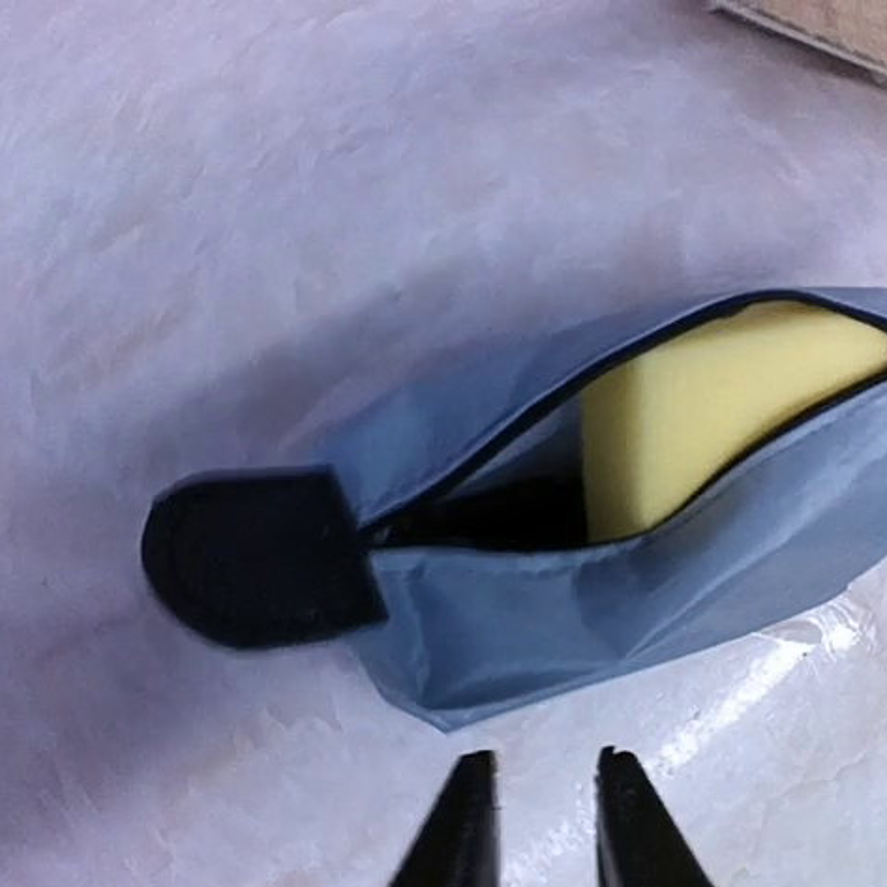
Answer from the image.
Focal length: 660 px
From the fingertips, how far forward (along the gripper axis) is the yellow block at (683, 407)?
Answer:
5.7 centimetres
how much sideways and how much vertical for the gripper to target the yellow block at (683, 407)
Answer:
Right: 2.8 centimetres and up: 3.8 centimetres
